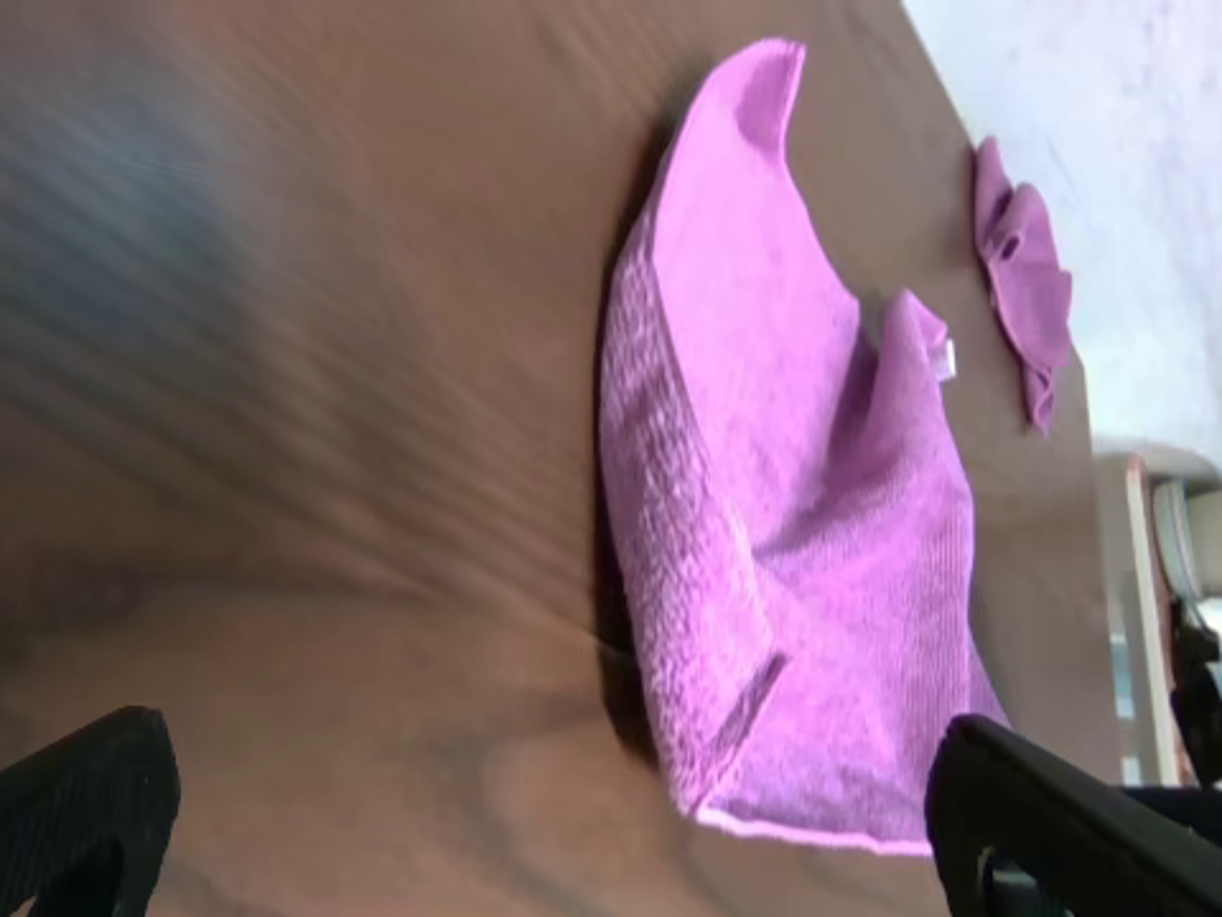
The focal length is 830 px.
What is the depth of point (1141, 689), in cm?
110.5
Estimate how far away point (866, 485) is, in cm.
34.3
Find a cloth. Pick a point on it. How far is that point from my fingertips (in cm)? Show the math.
Where the fingertips would meet: at (534, 753), depth: about 9.5 cm
Cloth: at (1032, 284), depth: about 71.3 cm
Ahead = object depth - fingertip depth = 71.3 - 9.5 = 61.8 cm
Right of the fingertips: about 42.6 cm
Down from the fingertips: about -18.7 cm
Total distance = sqrt(ahead^2 + right^2 + down^2) = sqrt(61.8^2 + 42.6^2 + (-18.7)^2) = 77.4 cm
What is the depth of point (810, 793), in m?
0.29
